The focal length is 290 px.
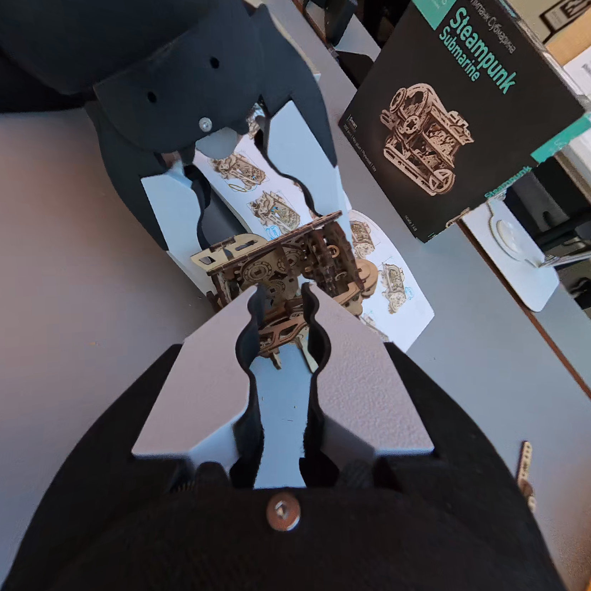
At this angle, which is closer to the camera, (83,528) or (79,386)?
(83,528)

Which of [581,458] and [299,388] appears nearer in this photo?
[299,388]

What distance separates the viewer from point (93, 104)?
0.127 m

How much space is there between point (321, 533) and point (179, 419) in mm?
41

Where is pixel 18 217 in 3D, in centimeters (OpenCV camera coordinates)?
(-17.6, -4.8, 18.1)

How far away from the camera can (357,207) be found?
34.6 centimetres

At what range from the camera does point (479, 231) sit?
455 millimetres

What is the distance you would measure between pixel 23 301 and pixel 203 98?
0.152 metres

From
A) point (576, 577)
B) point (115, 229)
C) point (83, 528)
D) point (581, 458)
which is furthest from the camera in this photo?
point (581, 458)

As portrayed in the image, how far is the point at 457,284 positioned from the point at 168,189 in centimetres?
35.3

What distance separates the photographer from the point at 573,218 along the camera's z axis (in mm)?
1098

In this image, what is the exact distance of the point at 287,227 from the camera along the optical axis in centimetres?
27.3

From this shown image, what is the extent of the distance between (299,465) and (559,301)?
1.751 feet

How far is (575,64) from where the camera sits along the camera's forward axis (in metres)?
0.329

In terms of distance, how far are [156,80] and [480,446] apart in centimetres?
17.0

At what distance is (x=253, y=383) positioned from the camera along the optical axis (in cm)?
7.9

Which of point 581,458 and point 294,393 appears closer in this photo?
point 294,393

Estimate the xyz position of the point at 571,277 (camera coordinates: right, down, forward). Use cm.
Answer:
(243.3, -13.5, 260.8)

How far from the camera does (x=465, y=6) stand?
0.879ft

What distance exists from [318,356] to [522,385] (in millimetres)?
366

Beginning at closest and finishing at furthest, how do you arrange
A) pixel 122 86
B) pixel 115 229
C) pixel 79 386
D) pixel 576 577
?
1. pixel 122 86
2. pixel 79 386
3. pixel 115 229
4. pixel 576 577

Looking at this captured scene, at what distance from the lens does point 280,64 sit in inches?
5.30

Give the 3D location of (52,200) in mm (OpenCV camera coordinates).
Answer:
(-165, -63, 194)
